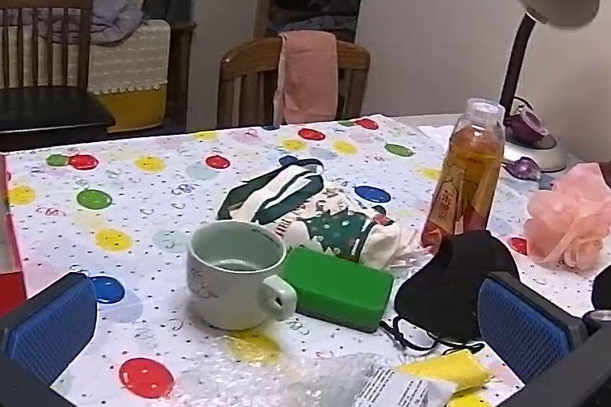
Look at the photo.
- At which pixel can you see the black face mask, and how far away, in mm? Answer n/a if you can't see it.
- <449, 283>, 542 mm
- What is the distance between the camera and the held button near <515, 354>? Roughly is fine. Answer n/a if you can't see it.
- n/a
- Camera distance of the green sponge near <340, 296>? Roughly is fine. Answer n/a if you can't see it.
- About 548 mm
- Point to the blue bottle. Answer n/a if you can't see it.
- n/a
- Estimate the camera's range to the amber drink bottle near <469, 174>. Roughly is fine. Answer n/a if you can't see it.
- About 638 mm
